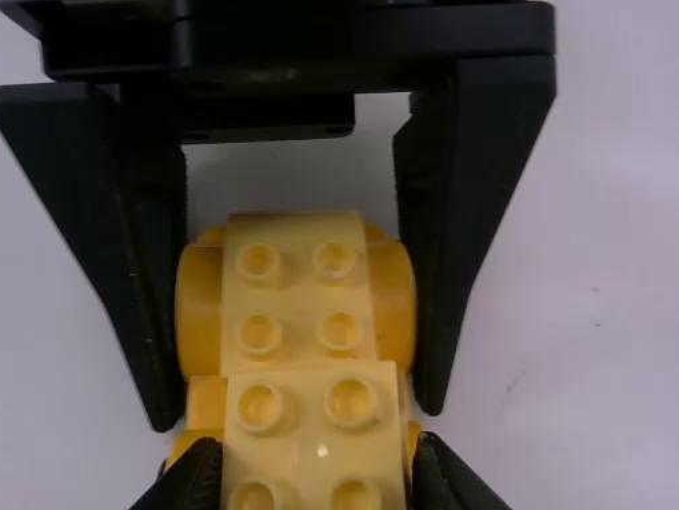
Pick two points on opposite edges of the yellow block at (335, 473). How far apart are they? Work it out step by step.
Actual span: about 3.0 cm
Opposite edges: (223, 473), (403, 473)
Apparent span = 403 - 223 = 180 px
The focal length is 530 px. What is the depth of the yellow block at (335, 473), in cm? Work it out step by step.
Distance = focal length * actual span / apparent span = 530 * 3.0 / 180 = 8.8 cm
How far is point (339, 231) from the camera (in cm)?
11.0
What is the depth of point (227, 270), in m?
0.106
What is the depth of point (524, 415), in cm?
13.9
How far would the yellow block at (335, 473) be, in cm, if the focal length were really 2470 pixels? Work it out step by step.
Distance = focal length * actual span / apparent span = 2470 * 3.0 / 180 = 41.2 cm
